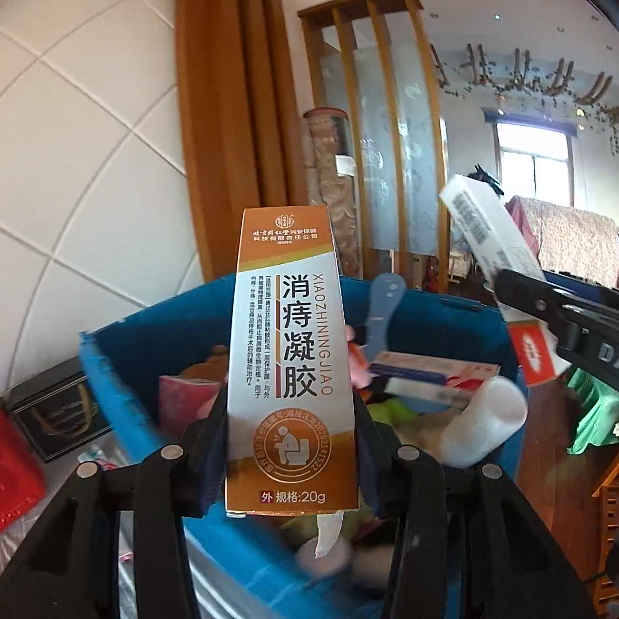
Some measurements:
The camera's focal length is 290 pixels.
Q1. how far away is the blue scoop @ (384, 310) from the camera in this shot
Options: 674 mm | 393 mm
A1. 393 mm

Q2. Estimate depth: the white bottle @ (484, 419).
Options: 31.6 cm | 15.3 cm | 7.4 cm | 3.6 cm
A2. 15.3 cm

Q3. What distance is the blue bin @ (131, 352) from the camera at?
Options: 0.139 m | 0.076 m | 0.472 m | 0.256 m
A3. 0.472 m

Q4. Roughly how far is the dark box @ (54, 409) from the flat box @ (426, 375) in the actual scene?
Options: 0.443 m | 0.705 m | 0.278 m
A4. 0.705 m

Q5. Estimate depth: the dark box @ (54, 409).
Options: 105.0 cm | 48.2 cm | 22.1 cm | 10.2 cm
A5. 48.2 cm

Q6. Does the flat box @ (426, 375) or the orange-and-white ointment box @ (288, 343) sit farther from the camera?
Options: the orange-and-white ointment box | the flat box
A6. the flat box

